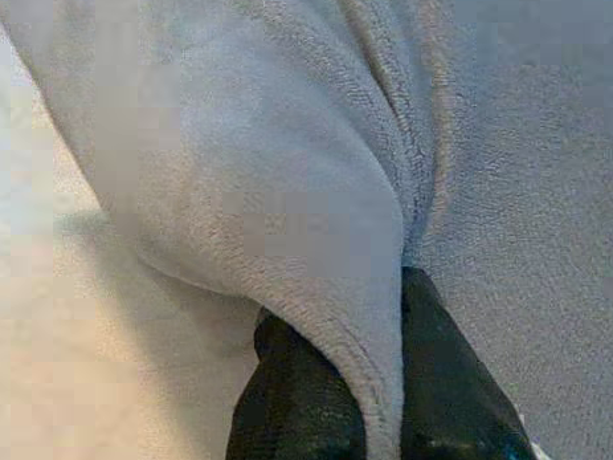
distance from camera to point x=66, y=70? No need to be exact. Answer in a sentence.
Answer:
Its depth is about 0.14 meters.
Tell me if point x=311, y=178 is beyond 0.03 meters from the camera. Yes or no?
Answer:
yes
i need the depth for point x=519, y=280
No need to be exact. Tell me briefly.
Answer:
Maybe 0.09 meters.
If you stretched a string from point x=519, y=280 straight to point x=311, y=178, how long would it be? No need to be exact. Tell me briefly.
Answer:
approx 0.04 meters
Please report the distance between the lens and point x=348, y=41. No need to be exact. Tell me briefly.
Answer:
Somewhere near 0.10 meters.
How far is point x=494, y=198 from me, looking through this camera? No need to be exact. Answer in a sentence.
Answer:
I'd estimate 0.10 meters.
